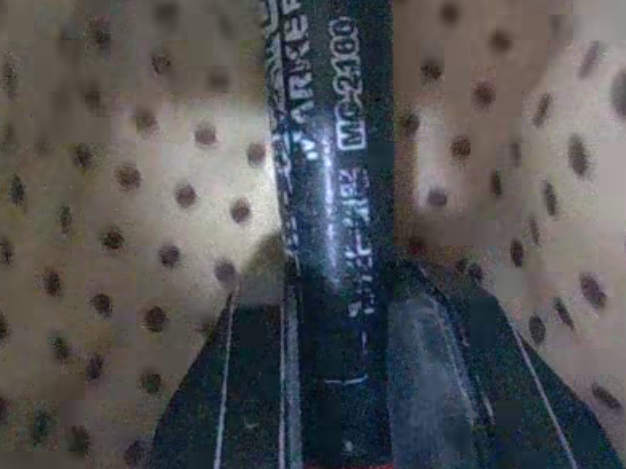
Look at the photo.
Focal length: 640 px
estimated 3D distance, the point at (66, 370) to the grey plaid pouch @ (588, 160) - Not visible.
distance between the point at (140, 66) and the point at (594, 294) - 0.078m.
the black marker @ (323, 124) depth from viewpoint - 0.087m.
